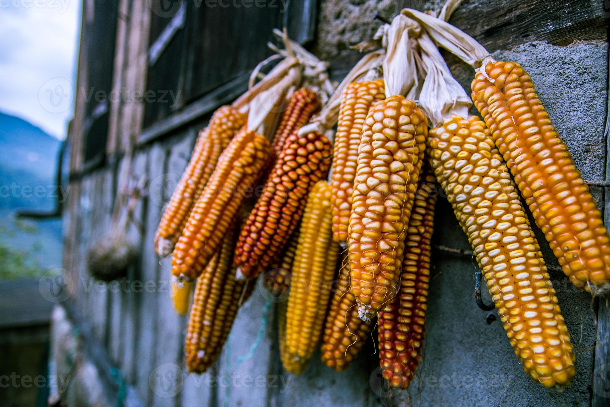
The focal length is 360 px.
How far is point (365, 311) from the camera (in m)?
0.247
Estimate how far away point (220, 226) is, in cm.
35.4
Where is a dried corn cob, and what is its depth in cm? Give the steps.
Pixel: (504, 246)
Opposite edges: (451, 119), (560, 383)
Size in pixels = √((560 - 451)² + (383 - 119)²) = 286 px
True size ≈ 19.4 cm
Distance from the camera = focal length · true size / size in pixels = 360 · 19.4 / 286 = 24.4 cm
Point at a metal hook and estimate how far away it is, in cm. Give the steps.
Pixel: (478, 293)
Opposite edges: (475, 272), (485, 310)
Size in pixels = √((485 - 475)² + (310 - 272)²) = 39 px
True size ≈ 3.0 cm
Distance from the camera = focal length · true size / size in pixels = 360 · 3.0 / 39 = 27.7 cm
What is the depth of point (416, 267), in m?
0.289
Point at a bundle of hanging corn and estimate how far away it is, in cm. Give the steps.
Pixel: (224, 194)
Opposite edges: (187, 365), (287, 40)
Size in pixels = √((287 - 187)² + (365 - 40)²) = 340 px
True size ≈ 36.1 cm
Distance from the camera = focal length · true size / size in pixels = 360 · 36.1 / 340 = 38.2 cm
